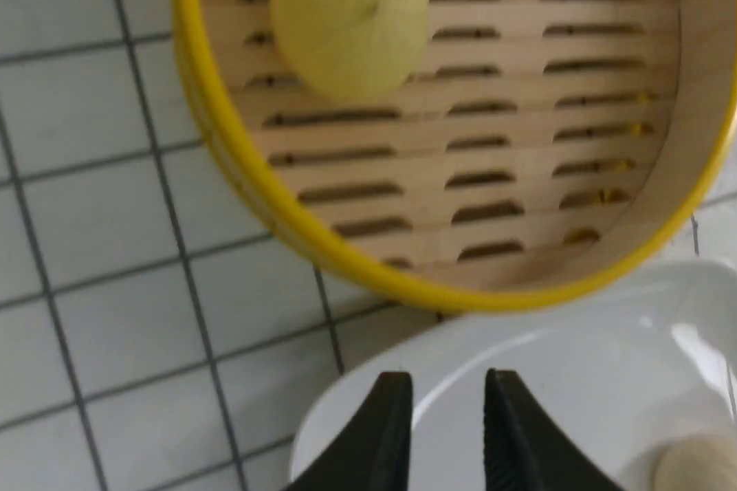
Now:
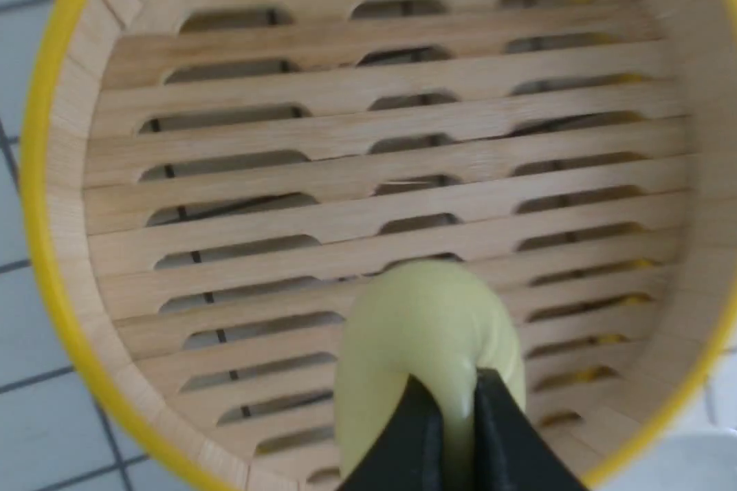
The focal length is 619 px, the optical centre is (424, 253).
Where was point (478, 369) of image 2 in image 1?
on the gripper
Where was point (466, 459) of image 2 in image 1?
on the gripper
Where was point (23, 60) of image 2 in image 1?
out of view
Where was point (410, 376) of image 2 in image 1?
on the gripper
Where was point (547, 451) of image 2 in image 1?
on the gripper
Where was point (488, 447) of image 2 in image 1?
on the gripper
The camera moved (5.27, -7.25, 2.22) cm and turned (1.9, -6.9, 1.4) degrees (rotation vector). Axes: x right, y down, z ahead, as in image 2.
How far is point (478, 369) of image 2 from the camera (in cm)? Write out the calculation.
Match in image 1: it moves with the camera, so can't triangulate
Depth by eye ≈ 11.2 cm
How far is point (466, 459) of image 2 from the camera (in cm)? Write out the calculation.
Match in image 1: it moves with the camera, so can't triangulate
Depth by eye ≈ 9.5 cm
